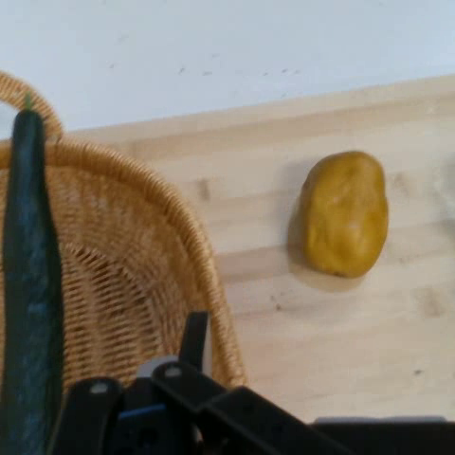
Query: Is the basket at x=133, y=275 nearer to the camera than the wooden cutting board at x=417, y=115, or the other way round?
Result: basket
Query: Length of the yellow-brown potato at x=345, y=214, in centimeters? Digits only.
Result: 9.0
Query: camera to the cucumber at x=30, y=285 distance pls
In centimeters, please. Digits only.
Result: 33.9
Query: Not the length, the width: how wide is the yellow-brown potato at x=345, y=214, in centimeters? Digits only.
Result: 6.0
